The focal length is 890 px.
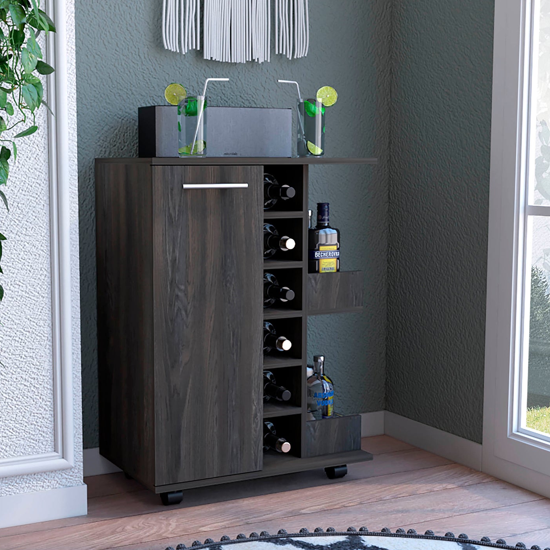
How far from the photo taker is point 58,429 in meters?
2.48

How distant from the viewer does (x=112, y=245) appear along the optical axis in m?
2.69

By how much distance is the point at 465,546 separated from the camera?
2.31 metres

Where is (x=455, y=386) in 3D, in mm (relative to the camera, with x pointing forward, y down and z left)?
(3081, 382, -617)

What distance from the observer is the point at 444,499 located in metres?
2.69

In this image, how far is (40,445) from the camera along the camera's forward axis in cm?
247

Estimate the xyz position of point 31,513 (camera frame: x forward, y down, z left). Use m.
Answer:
(2.46, 0.67, 0.68)

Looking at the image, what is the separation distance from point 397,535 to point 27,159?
1.40 metres

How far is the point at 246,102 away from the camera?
303cm

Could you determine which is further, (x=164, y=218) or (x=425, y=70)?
(x=425, y=70)

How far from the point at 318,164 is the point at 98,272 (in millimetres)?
856

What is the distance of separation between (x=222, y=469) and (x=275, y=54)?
1.41m

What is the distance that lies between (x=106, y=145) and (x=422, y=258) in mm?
1182

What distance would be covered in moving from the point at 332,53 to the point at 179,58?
0.59 meters

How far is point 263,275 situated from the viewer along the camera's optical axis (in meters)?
2.67

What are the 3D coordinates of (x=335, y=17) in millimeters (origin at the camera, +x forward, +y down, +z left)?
(3178, -907, -213)

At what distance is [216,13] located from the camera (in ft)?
9.54

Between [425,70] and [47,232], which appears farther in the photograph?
[425,70]

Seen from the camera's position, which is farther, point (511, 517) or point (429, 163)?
point (429, 163)

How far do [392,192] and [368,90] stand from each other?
384 mm

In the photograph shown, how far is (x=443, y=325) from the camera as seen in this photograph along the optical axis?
10.2 feet
